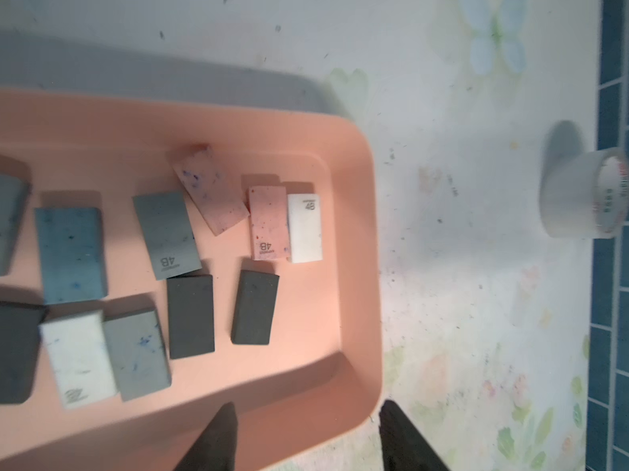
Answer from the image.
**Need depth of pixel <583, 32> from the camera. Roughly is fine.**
Roughly 35cm

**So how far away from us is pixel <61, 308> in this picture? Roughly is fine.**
Roughly 13cm

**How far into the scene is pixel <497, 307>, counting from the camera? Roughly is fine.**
Roughly 30cm

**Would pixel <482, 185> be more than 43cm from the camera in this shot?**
No

